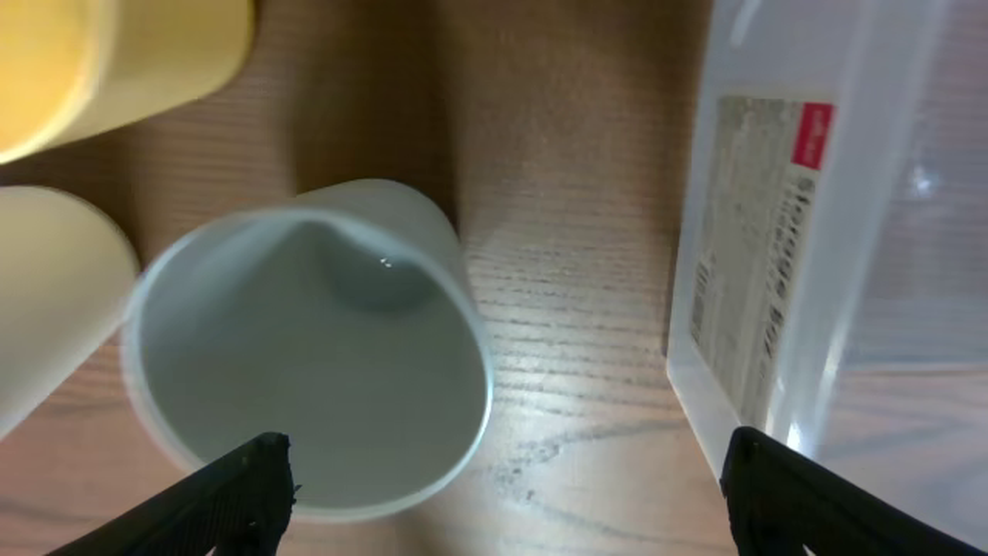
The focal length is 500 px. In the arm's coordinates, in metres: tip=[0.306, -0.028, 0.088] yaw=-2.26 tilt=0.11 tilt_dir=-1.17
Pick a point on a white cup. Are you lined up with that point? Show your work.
White cup: pixel (303, 331)
Spot straight below the gripper: (483, 274)
Offset right in the image ~ -0.058 m
Offset up in the image ~ -0.007 m
Image right, in the arm's axes = (cos(yaw), sin(yaw)) = (cos(-2.26), sin(-2.26)) = (-0.636, -0.772)
Image up, in the arm's axes = (-sin(yaw), cos(yaw)) = (0.772, -0.636)
Move = offset right * image right + offset up * image up = -0.058 * (-0.636, -0.772) + (-0.007) * (0.772, -0.636) = (0.031, 0.049) m
Target = tip + move = (0.306, -0.028) + (0.031, 0.049) = (0.337, 0.021) m
Length of the move = sqrt(0.031**2 + 0.049**2) = 0.058 m
Lined up (within 0.02 m)? 0.058 >= 0.02, so no
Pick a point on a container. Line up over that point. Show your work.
Container: pixel (828, 346)
Spot straight below the gripper: (483, 274)
Offset right in the image ~ 0.144 m
Offset up in the image ~ -0.034 m
Image right, in the arm's axes = (cos(yaw), sin(yaw)) = (cos(-2.26), sin(-2.26)) = (-0.636, -0.772)
Image up, in the arm's axes = (-sin(yaw), cos(yaw)) = (0.772, -0.636)
Move = offset right * image right + offset up * image up = 0.144 * (-0.636, -0.772) + (-0.034) * (0.772, -0.636) = (-0.118, -0.090) m
Target = tip + move = (0.306, -0.028) + (-0.118, -0.090) = (0.188, -0.118) m
Length of the move = sqrt((-0.118)**2 + (-0.090)**2) = 0.148 m
Lined up before moving (within 0.02 m)? 0.148 >= 0.02, so no
